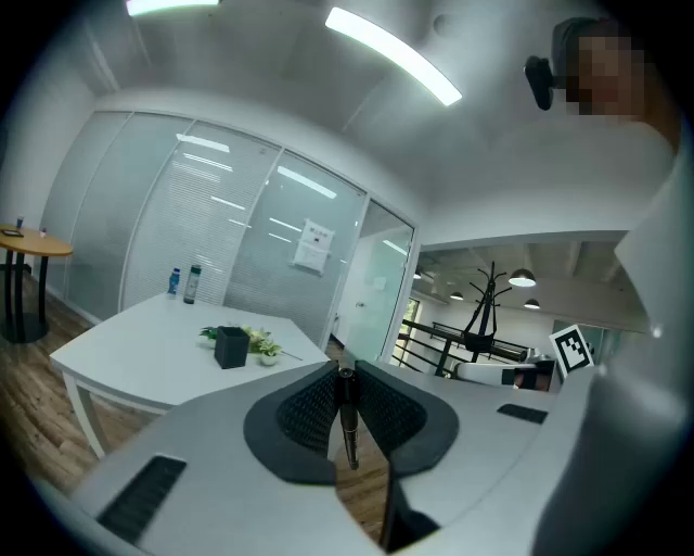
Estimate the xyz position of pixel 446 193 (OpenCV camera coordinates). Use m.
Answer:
(1.607, -1.383, 2.224)

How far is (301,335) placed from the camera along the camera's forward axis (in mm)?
1058

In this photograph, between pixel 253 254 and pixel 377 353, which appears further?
pixel 377 353

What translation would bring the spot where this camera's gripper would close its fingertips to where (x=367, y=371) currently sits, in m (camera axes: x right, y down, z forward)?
(0.004, 0.002, -0.019)

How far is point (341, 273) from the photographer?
182.0cm

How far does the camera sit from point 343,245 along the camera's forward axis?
71.53 inches

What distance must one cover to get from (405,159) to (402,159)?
39 millimetres

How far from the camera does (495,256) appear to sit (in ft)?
10.178

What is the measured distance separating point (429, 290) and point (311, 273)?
4344 mm

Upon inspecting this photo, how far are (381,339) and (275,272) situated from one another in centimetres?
167.8

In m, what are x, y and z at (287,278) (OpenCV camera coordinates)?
(-0.576, -0.010, 1.558)

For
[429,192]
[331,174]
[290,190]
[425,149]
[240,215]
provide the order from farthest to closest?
1. [429,192]
2. [425,149]
3. [331,174]
4. [290,190]
5. [240,215]

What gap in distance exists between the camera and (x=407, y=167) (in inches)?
87.52

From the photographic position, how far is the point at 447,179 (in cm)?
223.9

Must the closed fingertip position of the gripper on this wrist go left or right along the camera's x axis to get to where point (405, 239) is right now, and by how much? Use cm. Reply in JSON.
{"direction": "right", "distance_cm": 89.1}

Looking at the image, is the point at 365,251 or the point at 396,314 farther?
the point at 365,251

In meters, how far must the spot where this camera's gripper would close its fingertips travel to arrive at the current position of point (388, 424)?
0.051

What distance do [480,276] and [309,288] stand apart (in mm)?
5162

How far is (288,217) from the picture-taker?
153.0 centimetres

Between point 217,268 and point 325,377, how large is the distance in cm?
163.6

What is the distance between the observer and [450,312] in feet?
16.357

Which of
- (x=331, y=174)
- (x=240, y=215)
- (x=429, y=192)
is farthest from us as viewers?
(x=429, y=192)

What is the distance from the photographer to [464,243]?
185.9cm

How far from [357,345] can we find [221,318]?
214.7 cm

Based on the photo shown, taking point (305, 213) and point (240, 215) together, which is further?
point (305, 213)

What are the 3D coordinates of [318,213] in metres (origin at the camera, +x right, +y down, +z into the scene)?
(-0.301, -0.709, 1.666)

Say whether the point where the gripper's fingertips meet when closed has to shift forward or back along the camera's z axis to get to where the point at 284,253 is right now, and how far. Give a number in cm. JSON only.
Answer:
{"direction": "forward", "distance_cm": 142.2}
